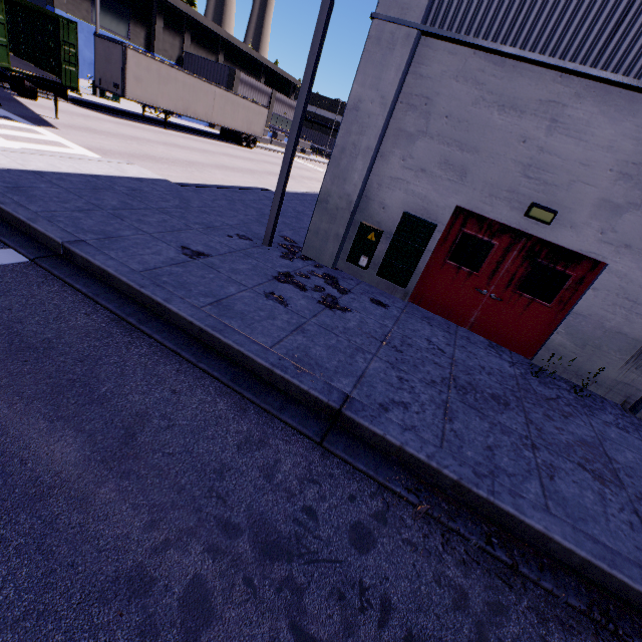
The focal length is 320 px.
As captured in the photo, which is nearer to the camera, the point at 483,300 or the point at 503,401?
the point at 503,401

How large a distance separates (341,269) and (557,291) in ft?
15.5

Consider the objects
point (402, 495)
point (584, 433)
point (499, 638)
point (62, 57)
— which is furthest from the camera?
point (62, 57)

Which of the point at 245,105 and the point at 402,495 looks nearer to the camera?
the point at 402,495

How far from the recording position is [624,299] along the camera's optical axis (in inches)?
241

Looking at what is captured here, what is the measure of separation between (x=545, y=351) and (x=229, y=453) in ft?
22.8

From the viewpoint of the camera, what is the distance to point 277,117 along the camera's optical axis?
47.6 meters

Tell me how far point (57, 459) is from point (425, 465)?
3521mm

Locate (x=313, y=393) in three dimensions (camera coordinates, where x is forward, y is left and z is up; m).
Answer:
(3.94, 0.09, -0.89)

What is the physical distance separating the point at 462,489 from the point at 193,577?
9.03 feet

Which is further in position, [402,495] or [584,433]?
[584,433]

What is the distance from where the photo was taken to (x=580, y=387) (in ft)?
22.4

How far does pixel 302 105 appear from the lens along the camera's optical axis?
21.6 ft

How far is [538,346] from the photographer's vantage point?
280 inches

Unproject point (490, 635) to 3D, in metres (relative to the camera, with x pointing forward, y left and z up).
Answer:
(2.58, -1.36, -2.53)

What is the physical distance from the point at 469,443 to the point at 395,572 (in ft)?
6.33

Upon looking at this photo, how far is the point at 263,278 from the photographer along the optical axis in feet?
20.8

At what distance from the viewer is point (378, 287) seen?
8031 millimetres

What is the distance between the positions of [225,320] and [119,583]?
308 cm

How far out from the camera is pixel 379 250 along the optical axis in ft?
25.3

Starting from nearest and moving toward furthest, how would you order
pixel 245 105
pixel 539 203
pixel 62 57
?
pixel 539 203
pixel 62 57
pixel 245 105

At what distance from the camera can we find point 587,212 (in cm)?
594

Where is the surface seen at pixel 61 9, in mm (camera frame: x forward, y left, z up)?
(27891, 22530, 27063)
